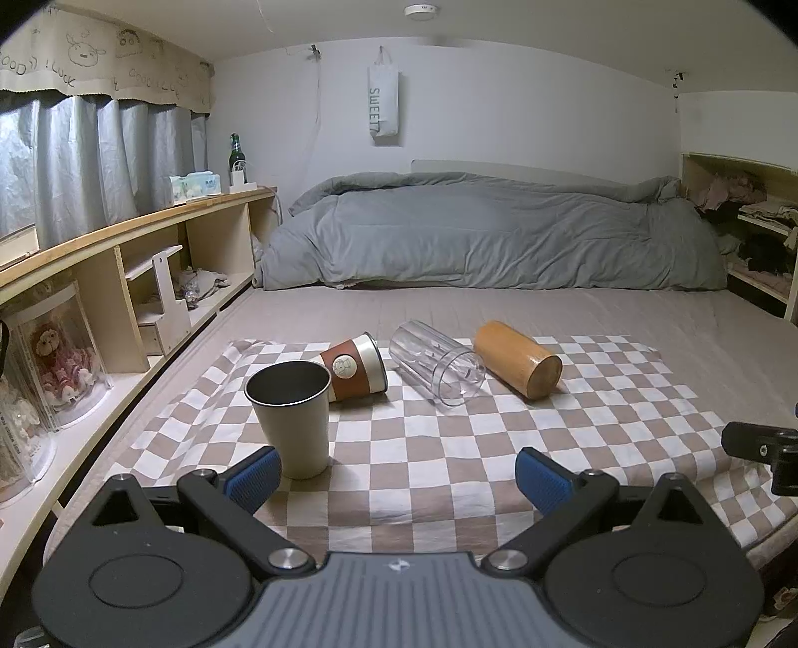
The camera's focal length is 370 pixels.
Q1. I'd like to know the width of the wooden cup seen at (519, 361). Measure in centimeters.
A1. 6.7 cm

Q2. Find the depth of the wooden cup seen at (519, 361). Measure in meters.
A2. 0.469 m

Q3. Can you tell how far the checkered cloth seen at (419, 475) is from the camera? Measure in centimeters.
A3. 36.8 cm

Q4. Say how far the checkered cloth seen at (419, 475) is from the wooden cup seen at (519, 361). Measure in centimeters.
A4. 20.6 cm

